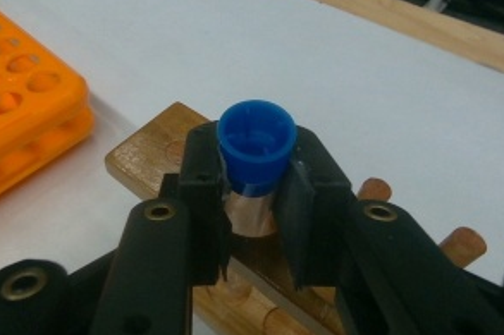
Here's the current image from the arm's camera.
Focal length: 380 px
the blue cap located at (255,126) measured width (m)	0.016
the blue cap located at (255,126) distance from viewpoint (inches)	3.4
